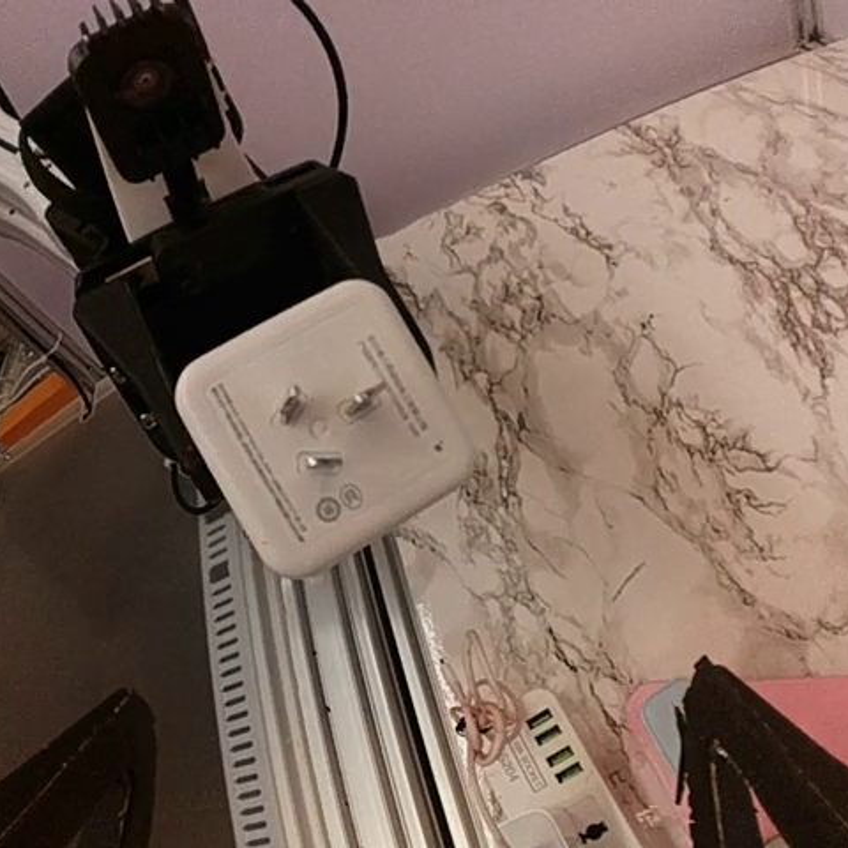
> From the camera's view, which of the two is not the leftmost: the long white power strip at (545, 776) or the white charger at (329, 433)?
The long white power strip
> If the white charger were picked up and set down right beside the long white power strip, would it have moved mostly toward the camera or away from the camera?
Away from the camera
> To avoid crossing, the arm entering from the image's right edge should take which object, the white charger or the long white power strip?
The long white power strip
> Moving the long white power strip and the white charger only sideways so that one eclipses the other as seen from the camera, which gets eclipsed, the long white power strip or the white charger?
The long white power strip
